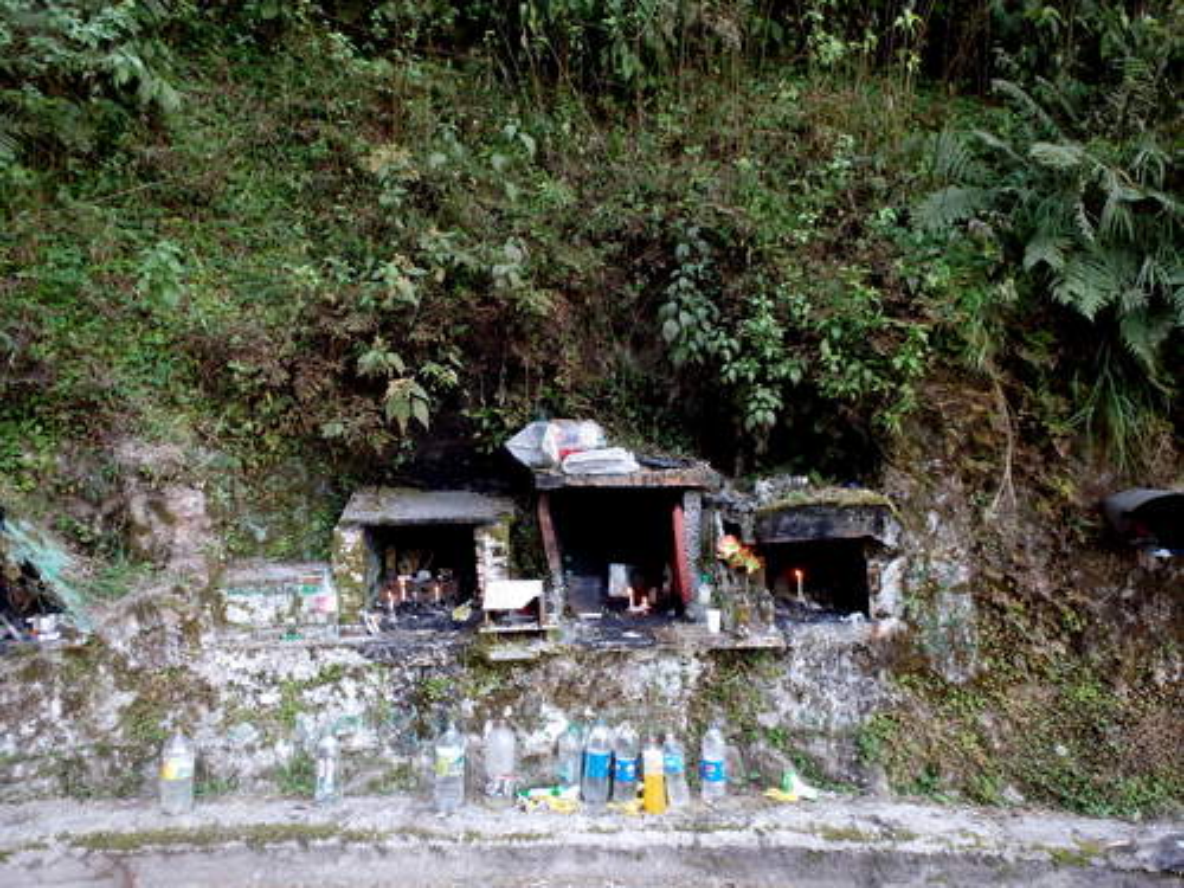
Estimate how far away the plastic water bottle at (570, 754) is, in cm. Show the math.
Edges: (570, 721), (566, 787)
Actual size ≈ 38.4 cm
Size in pixels = √((570 - 566)² + (787 - 721)²) = 66 px
Focal length ≈ 670 px
Distance = focal length × actual size / size in pixels = 670 × 38.4 / 66 = 389.8 cm
